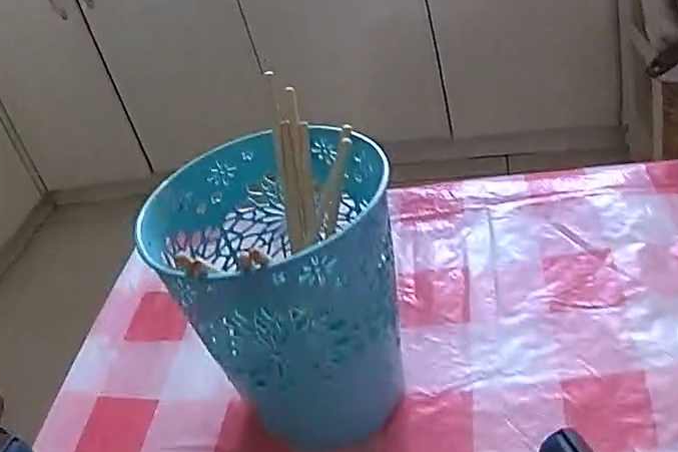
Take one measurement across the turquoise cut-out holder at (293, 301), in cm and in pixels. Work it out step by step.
Physical size ≈ 18.7 cm
Opposite edges: (219, 145), (401, 397)
Size in pixels = √((401 - 219)² + (397 - 145)²) = 311 px
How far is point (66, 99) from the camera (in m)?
1.427
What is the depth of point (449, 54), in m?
1.135
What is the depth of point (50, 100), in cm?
143.8
